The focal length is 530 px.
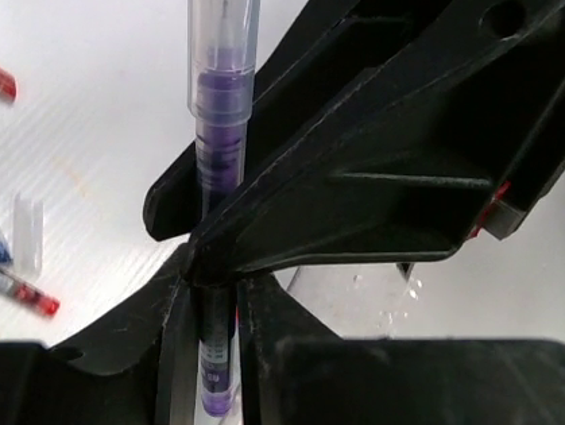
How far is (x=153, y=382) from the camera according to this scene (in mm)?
73

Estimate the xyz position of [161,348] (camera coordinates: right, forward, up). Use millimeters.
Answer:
(-19, 80, -21)

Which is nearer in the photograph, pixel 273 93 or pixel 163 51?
pixel 273 93

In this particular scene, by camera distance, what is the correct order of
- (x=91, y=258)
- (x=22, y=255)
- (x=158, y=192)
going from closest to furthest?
(x=158, y=192) → (x=22, y=255) → (x=91, y=258)

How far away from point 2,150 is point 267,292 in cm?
24.4

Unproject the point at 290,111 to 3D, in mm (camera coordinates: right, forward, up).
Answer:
(2, 131, 25)

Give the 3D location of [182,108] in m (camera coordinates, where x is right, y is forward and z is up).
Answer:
(-0.072, 0.373, 0.075)

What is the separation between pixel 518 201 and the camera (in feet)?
0.49

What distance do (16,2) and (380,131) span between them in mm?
283

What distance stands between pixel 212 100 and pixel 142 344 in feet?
0.17

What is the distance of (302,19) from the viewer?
13.1cm

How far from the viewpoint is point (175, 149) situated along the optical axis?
14.31 inches

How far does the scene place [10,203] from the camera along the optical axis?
284 mm

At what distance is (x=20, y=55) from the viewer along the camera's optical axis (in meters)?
0.30

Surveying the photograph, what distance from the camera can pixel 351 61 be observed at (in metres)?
0.13

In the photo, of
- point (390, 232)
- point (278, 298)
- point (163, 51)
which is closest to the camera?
point (278, 298)

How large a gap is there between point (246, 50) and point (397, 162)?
0.178 ft

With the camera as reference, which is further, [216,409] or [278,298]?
[216,409]

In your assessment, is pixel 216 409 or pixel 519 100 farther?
pixel 216 409

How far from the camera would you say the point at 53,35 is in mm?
317

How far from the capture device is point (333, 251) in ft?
0.47

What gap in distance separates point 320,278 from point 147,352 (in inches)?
14.26

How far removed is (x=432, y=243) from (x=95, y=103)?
25.1cm
